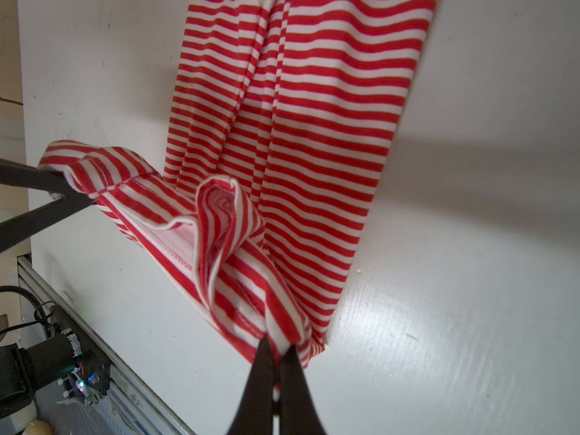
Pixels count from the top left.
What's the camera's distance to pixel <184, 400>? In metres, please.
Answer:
0.293
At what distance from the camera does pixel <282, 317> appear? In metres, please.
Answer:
0.091
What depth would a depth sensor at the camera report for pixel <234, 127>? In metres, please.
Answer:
0.206
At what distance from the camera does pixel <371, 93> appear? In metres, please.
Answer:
0.155
